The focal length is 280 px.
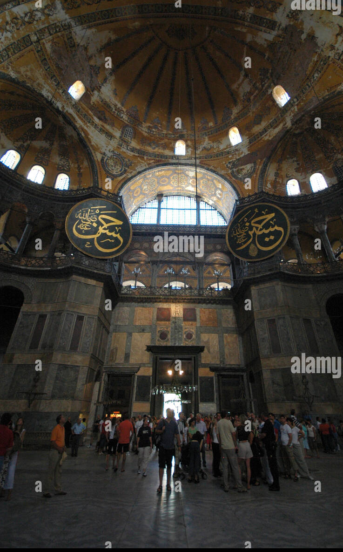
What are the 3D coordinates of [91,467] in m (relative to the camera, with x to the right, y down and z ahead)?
(-2.10, 5.05, 7.62)

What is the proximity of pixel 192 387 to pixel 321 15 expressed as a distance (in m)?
21.1

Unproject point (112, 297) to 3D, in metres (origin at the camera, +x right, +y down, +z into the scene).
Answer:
(-3.61, 1.29, 17.33)

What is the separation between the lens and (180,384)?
16.4 m

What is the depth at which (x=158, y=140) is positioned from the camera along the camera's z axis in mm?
20647

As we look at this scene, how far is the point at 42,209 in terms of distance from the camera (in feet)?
54.1

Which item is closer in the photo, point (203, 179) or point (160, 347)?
point (160, 347)

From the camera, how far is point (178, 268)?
1988 centimetres

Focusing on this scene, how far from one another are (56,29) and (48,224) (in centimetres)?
1101

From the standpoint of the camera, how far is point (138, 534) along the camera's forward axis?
125 inches

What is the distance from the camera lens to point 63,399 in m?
12.3

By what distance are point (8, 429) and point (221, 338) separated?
1406cm

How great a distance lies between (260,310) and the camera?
48.1 ft

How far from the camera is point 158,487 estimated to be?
5293mm

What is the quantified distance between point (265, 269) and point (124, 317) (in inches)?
350

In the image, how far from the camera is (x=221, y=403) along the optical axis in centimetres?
1559

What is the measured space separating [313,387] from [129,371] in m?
9.49

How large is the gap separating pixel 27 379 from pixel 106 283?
230 inches

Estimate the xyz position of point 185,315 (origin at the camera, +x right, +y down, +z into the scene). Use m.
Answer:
(0.93, 2.45, 17.75)
